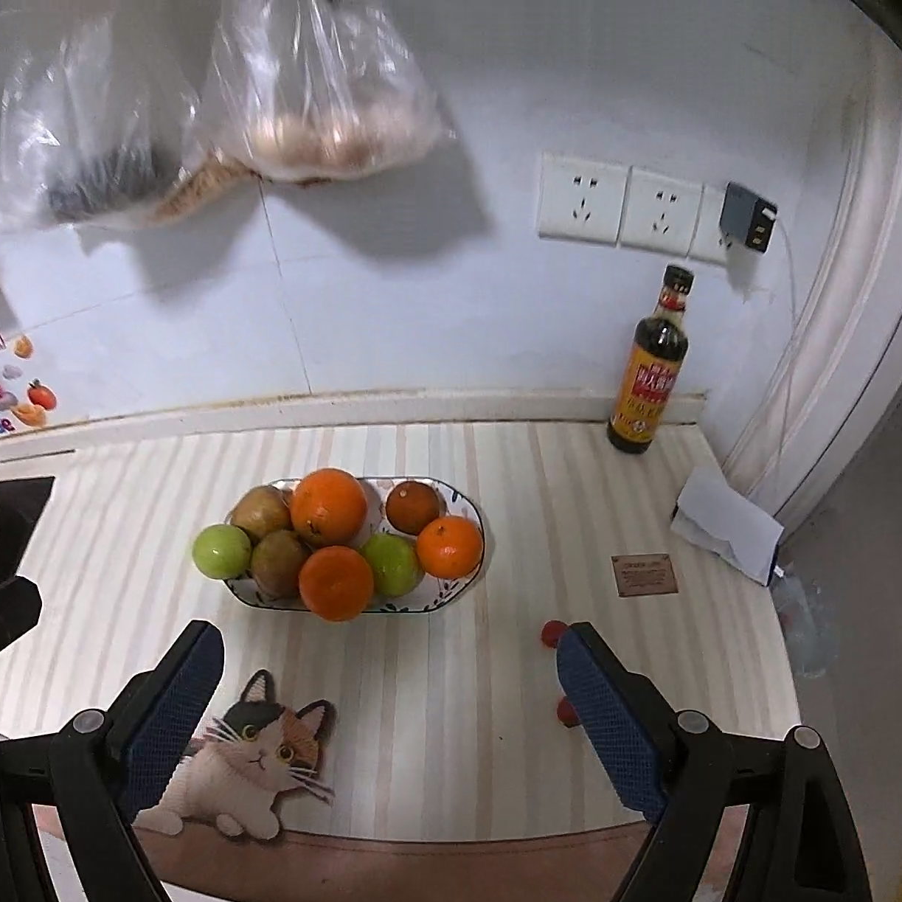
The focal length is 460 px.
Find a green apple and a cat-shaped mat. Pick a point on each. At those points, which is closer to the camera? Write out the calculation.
Green apple: at (223, 550), depth ≈ 40.8 cm
Cat-shaped mat: at (245, 760), depth ≈ 35.4 cm
Comparison: 35.4 < 40.8
Closer to the camera: cat-shaped mat
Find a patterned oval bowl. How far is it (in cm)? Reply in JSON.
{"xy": [464, 585], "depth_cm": 41.7}
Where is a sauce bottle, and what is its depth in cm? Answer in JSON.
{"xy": [650, 373], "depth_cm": 42.9}
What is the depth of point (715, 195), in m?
0.297
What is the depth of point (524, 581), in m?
0.444
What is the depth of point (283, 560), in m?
0.408
